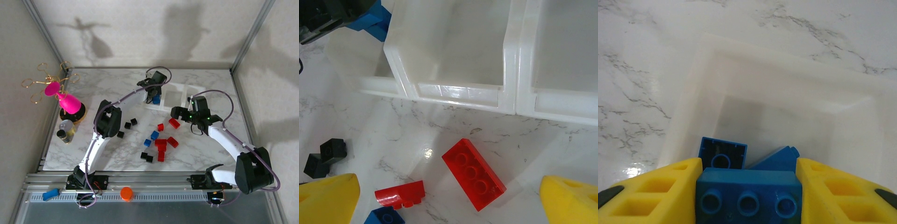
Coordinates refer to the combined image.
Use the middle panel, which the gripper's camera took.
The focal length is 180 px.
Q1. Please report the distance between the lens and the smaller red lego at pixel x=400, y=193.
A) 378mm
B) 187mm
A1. B

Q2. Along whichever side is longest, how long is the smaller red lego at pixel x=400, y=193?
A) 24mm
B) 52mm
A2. B

